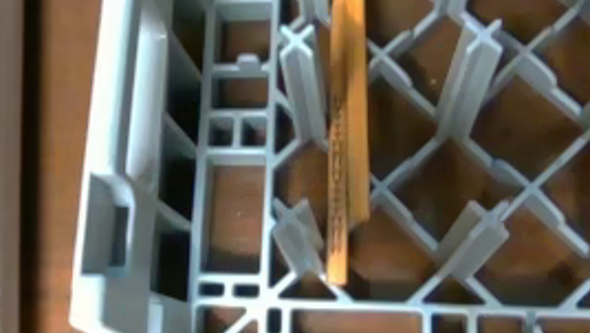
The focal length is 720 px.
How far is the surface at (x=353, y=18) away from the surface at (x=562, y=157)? Close to 95 mm.
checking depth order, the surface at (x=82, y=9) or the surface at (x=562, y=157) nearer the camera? The surface at (x=562, y=157) is nearer the lens.
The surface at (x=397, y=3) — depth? Close to 310 mm.
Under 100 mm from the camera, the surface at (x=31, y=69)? no
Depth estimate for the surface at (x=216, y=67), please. The camera is 296 mm from the surface at (x=216, y=67).
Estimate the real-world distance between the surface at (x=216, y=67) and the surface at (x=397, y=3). They're about 81 mm apart.
